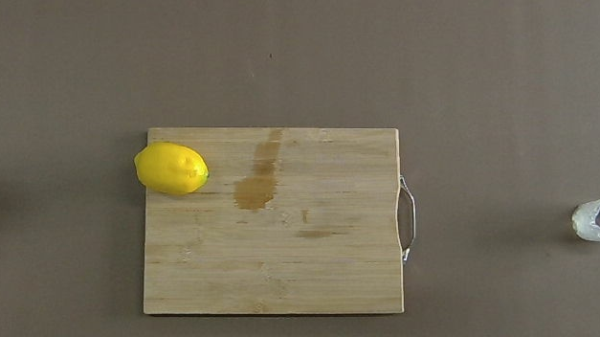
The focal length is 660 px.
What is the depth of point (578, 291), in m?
0.860
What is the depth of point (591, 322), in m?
0.856
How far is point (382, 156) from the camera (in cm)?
86.9
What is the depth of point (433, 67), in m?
0.903
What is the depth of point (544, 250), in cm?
87.3
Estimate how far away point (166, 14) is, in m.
0.914
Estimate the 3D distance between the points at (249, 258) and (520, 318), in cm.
36.3
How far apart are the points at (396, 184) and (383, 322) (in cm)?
18.1
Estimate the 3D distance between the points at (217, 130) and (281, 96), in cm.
10.2
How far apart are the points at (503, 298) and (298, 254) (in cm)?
27.7
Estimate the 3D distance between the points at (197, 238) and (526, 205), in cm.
44.4
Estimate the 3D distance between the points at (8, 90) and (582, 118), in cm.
78.4
